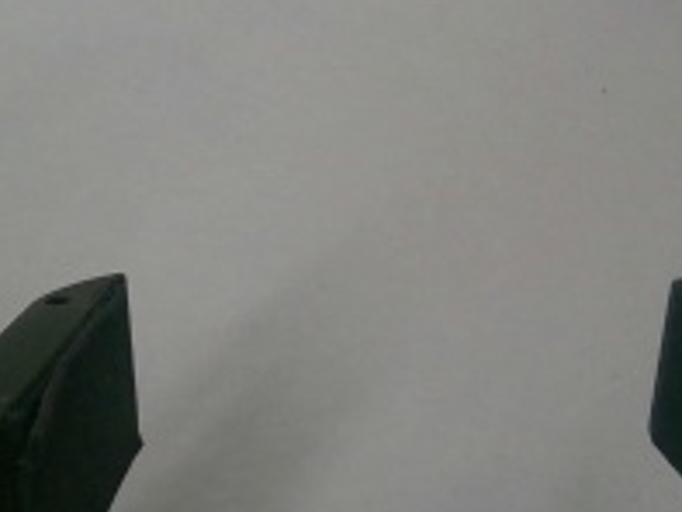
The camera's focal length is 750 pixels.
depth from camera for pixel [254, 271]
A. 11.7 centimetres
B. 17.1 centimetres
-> B
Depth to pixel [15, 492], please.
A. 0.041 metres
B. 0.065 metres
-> B
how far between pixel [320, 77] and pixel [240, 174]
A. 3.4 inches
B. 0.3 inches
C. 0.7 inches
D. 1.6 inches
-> D
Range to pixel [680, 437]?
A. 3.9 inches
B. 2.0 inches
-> A
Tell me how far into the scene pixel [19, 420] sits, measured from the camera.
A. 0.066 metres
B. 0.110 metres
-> A
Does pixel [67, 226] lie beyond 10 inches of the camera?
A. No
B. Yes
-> A
